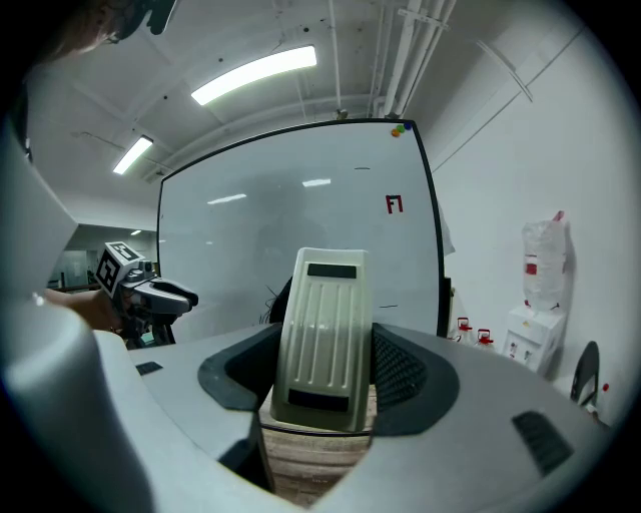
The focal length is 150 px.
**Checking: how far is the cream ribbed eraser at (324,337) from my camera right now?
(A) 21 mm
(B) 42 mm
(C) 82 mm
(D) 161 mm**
(C)

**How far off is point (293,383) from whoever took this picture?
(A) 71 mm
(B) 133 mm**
(A)

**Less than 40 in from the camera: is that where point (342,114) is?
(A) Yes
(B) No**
(B)

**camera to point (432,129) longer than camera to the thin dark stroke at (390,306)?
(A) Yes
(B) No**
(A)

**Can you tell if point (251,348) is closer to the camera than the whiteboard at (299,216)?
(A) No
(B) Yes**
(B)

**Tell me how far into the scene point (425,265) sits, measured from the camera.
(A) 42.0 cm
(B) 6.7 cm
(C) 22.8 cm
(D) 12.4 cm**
(A)

